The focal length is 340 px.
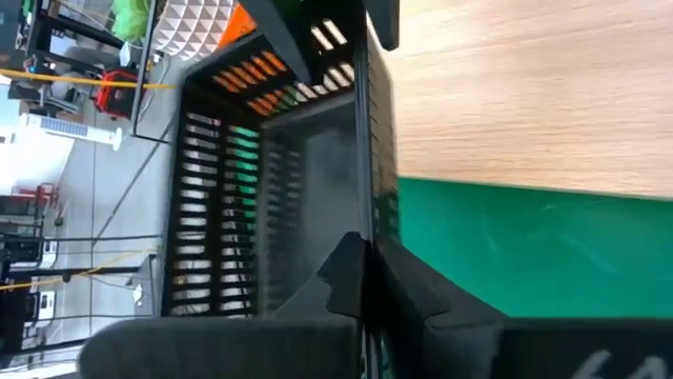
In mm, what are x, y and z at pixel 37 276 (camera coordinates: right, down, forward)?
(-2075, 571, 2315)

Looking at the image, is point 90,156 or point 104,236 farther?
point 90,156

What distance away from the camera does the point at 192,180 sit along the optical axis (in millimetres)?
172

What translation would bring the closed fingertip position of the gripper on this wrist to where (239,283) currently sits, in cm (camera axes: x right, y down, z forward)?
(-6.2, 2.8, 6.8)

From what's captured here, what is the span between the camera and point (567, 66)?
18.4 centimetres

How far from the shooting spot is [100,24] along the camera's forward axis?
13.121 ft

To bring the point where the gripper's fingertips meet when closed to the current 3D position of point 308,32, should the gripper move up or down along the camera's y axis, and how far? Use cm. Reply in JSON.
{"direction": "up", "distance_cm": 8.6}

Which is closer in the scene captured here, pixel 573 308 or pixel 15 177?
pixel 573 308

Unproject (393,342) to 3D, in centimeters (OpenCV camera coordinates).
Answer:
(1.4, 3.7, 8.4)

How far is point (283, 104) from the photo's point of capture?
0.187m

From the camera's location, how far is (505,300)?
23.3 centimetres

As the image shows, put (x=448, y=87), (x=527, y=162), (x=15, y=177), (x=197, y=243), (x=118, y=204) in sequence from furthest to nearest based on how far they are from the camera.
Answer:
(x=15, y=177) > (x=118, y=204) > (x=448, y=87) > (x=527, y=162) > (x=197, y=243)

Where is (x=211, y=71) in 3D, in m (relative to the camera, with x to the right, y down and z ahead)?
(-0.064, -0.061, 0.170)

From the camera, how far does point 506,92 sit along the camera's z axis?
0.205m

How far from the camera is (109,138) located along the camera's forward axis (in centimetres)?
446.9

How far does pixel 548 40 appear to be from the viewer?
19.1 cm

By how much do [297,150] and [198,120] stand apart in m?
0.053

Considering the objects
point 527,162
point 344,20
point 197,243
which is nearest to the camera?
point 344,20

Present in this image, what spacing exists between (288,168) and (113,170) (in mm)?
4844

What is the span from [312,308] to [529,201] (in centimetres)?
21.4

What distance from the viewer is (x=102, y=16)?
13.166ft

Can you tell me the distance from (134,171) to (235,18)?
3.847 m

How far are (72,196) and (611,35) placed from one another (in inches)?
257.42

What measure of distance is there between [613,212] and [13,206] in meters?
6.855

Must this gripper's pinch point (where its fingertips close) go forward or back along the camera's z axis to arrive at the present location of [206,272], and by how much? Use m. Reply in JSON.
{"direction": "forward", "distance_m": 0.058}

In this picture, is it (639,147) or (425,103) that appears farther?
(425,103)

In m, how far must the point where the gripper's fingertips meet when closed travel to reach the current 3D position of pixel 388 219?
0.015
